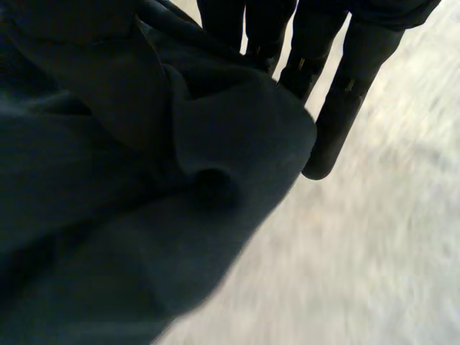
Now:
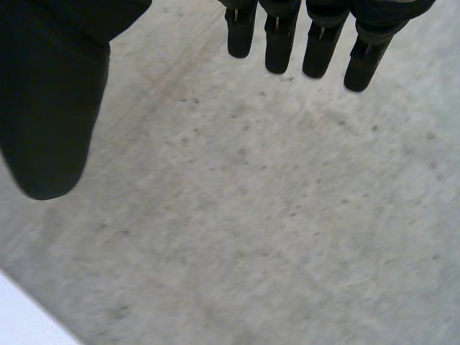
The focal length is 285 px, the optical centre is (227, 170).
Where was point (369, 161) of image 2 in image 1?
out of view
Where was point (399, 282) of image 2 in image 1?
out of view
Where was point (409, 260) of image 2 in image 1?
out of view
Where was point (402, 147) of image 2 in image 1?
out of view
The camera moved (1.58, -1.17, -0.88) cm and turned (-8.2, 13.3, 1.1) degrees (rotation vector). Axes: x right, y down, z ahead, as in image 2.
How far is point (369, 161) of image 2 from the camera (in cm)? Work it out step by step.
Same point in image 1: out of view, so can't triangulate
Depth ≈ 51.6 cm
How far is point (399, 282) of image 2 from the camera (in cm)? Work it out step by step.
Same point in image 1: out of view, so can't triangulate
Depth ≈ 47.8 cm
